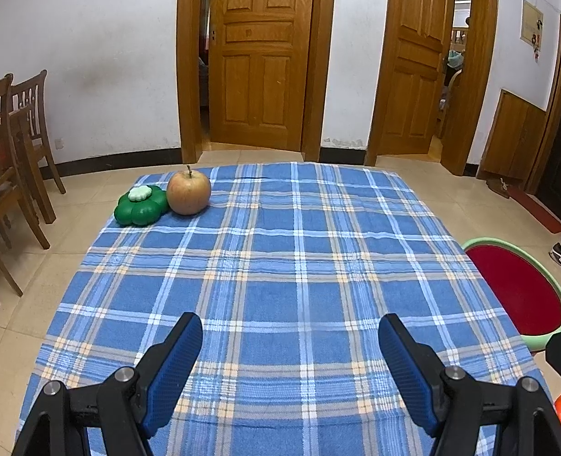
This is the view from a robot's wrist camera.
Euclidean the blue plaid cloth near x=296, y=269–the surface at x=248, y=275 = 6 cm
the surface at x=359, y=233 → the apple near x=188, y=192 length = 25 cm
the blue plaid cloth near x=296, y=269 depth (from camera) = 32 cm
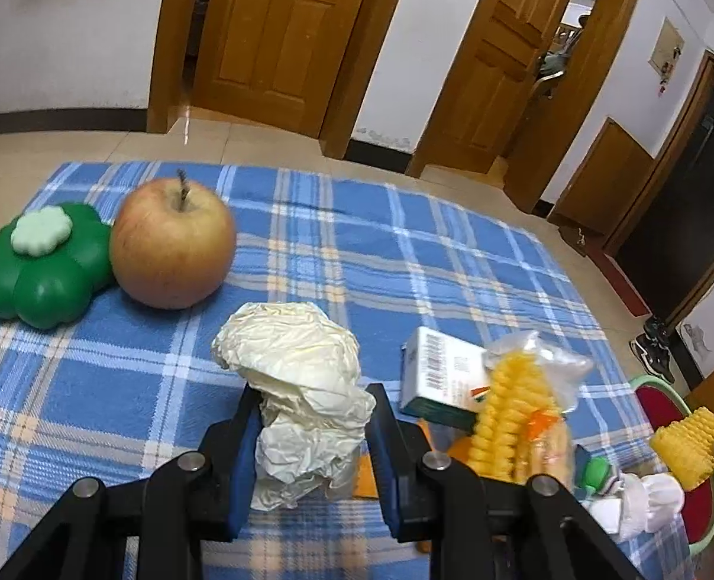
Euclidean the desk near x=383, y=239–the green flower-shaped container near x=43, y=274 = 24 cm
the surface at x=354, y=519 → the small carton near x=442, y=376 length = 9 cm
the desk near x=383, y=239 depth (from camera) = 29 cm
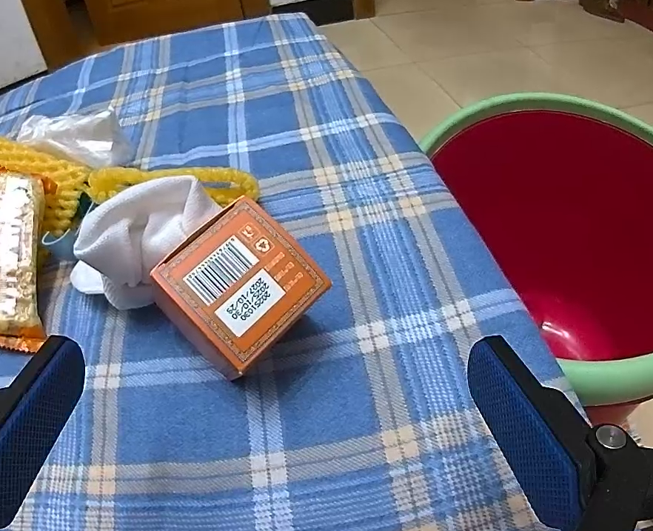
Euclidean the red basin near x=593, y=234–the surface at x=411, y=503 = 33 cm
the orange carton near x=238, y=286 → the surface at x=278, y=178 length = 12 cm
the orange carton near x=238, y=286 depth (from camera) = 14 cm
